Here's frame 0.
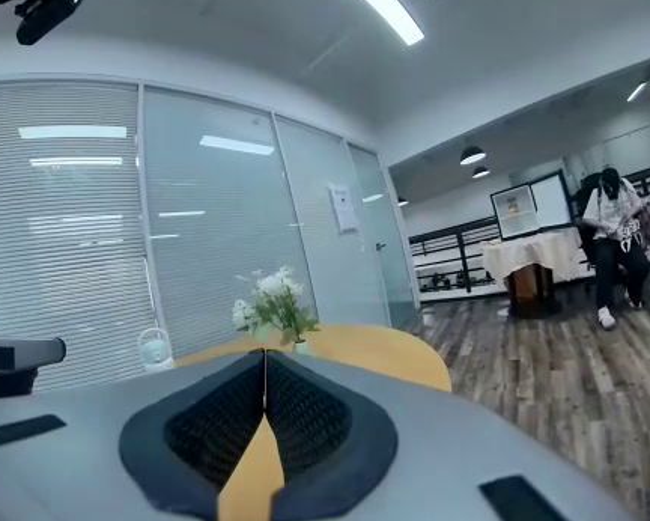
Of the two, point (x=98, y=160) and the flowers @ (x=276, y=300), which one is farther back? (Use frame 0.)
point (x=98, y=160)

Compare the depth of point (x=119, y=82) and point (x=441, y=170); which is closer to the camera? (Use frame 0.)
point (x=119, y=82)

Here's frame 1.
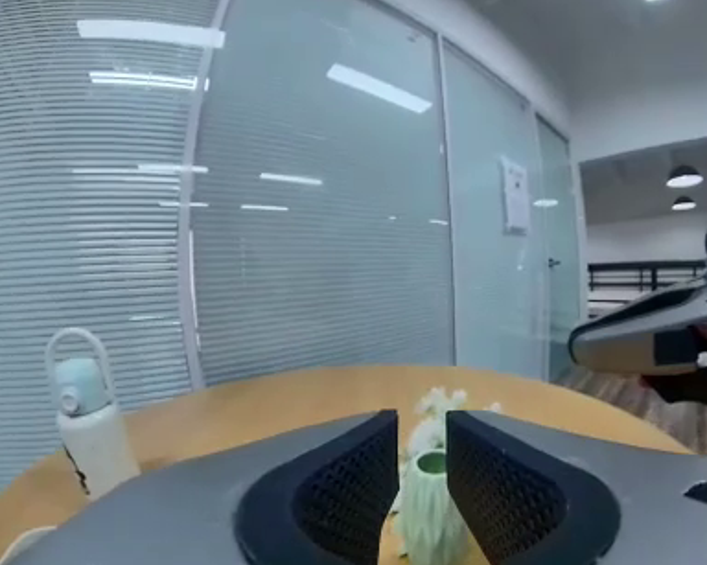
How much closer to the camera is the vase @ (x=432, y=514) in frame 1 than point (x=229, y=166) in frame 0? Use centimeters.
116.3

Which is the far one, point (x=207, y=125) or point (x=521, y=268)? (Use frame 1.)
point (x=521, y=268)

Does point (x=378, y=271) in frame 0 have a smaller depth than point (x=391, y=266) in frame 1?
no

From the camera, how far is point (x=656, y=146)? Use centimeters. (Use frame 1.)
141.2

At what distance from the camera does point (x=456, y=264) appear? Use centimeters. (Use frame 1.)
126.6

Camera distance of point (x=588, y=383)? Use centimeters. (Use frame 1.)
158.2

